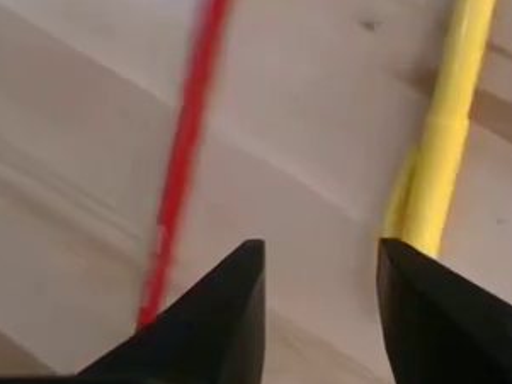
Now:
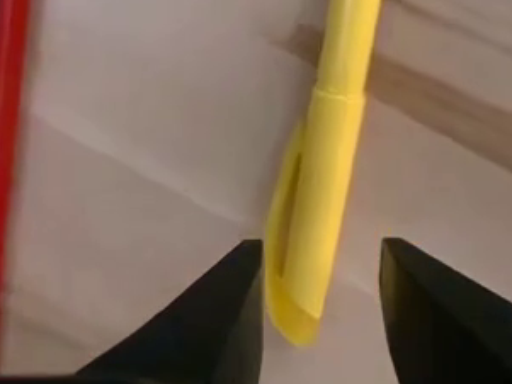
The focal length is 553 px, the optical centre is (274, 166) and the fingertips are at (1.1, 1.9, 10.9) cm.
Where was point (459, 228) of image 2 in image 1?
out of view
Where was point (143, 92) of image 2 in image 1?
[294, 114]
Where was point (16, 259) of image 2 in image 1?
[183, 240]
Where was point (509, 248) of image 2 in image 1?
out of view
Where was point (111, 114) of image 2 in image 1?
[268, 131]
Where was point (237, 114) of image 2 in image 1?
[365, 133]
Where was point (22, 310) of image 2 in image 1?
[182, 280]
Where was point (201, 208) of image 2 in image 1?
[335, 206]
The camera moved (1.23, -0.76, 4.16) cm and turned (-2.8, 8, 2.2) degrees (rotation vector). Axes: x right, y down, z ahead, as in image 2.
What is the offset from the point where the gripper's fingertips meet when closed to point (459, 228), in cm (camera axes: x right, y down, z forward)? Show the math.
Match in image 1: out of view, so can't triangulate
Estimated depth ≈ 12.9 cm
Right of the camera = (x - centre x) · depth / focal length = (459 - 274) · 12.9 / 553 = 4.3 cm
Down from the camera = (y - centre y) · depth / focal length = (228 - 166) · 12.9 / 553 = 1.4 cm
From the fingertips = (right, down, depth) - fingertips = (4.3, 1.4, 12.9) - (1.1, 1.9, 10.9) = (3.2, -0.5, 2.0) cm
Between the fingers? no
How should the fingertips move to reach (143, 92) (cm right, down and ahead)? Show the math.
Match in image 1: (294, 114)
Lens distortion: small
Without the rotation = (294, 114) rotated by (2.8, -8, -2.2) degrees = (214, 87)
Shift in x = 214 - 143 = 71 px
Pixels from centre = 214 - 274 = -60 px
Depth = (focal length · move right - pixels from centre · move ahead) / shift = (553 · 1.23 - (-60) · 4.16) / 71 = (680.19 - (-249.6)) / 71 = 929.79 / 71 = 13.1 cm
Right of the camera = (x - centre x) · depth / focal length = (143 - 274) · 13.1 / 553 = -3.1 cm
Down from the camera = (y - centre y) · depth / focal length = (92 - 166) · 13.1 / 553 = -1.8 cm
From the fingertips = (right, down, depth) - fingertips = (-3.1, -1.8, 13.1) - (1.1, 1.9, 10.9) = (-4.2, -3.7, 2.2) cm
Between the fingers? no
